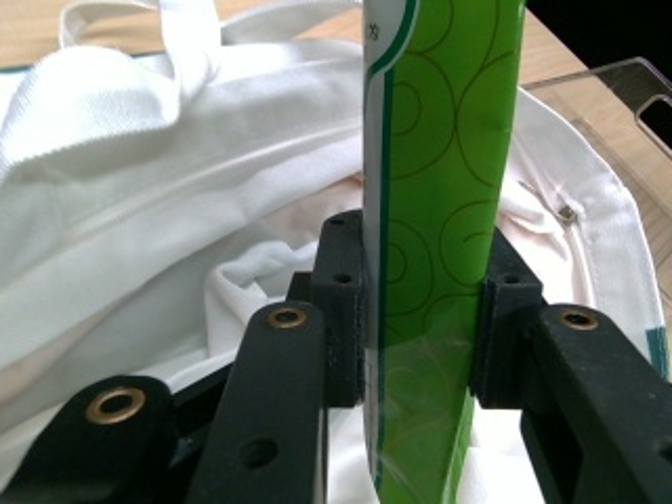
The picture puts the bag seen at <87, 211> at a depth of 144 mm.
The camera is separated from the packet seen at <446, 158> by 73 mm.
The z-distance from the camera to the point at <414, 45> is 67 mm.
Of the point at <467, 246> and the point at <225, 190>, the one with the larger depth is the point at <225, 190>.
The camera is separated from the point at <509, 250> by 91 mm.
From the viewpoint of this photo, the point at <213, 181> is 182 mm away.
